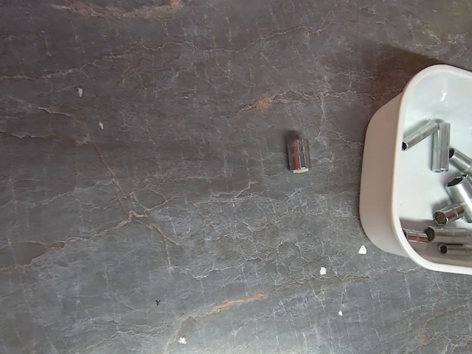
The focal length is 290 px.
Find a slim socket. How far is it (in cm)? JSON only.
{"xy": [444, 129], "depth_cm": 31.1}
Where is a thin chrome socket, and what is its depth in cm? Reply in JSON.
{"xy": [461, 161], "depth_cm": 31.3}
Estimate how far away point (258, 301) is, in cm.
26.8
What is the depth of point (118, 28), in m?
0.244
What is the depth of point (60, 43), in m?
0.233
